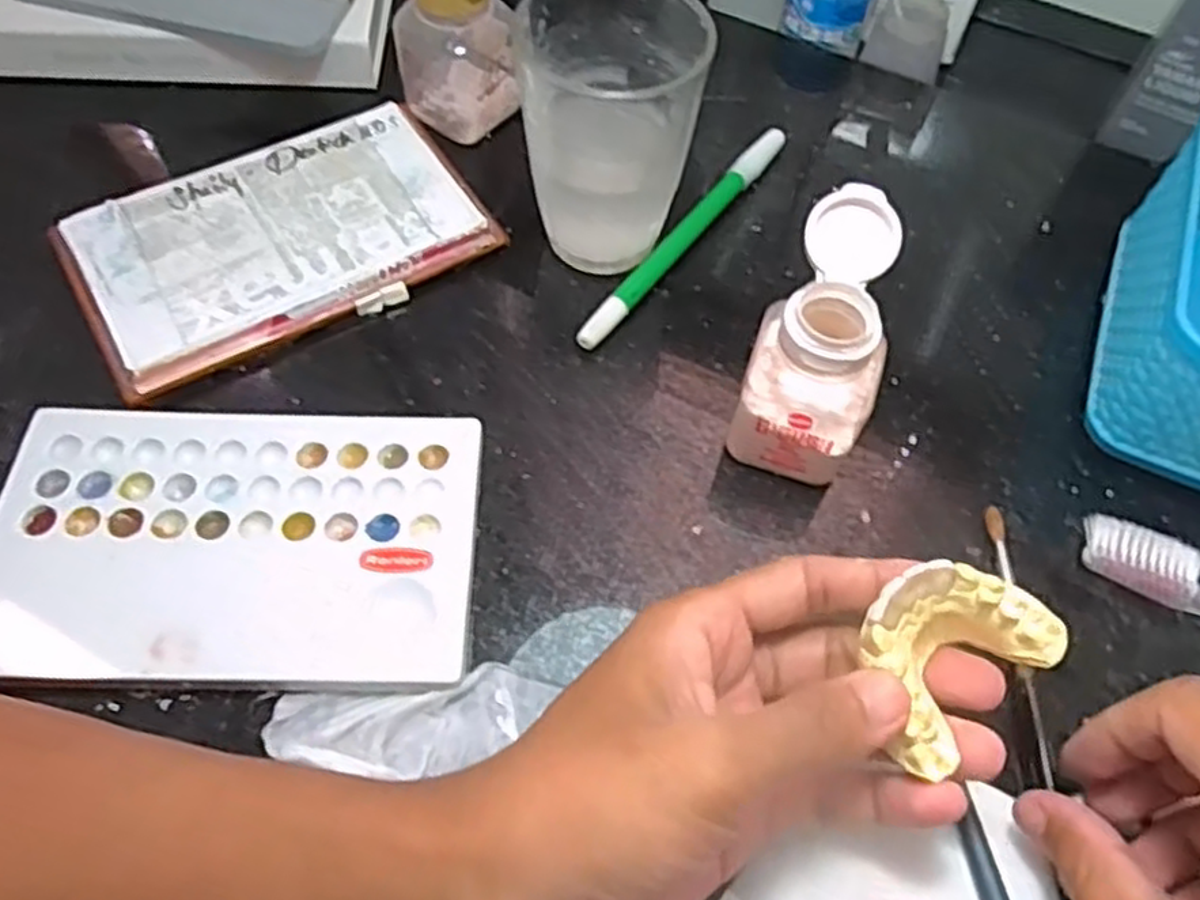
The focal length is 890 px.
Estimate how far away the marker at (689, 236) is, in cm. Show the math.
Edges: (783, 132), (579, 345)
True span across the line of sight ≈ 12.2 cm
Apparent span = sqrt((783 - 579)^2 + (345 - 132)^2) = 295 px
Distance = focal length * true span / apparent span = 890 * 12.2 / 295 = 36.8 cm
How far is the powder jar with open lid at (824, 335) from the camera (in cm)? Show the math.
Edges: (868, 184), (784, 477)
True span across the line of sight ≈ 10.3 cm
Apparent span = sqrt((868 - 784)^2 + (477 - 184)^2) = 305 px
Distance = focal length * true span / apparent span = 890 * 10.3 / 305 = 30.1 cm
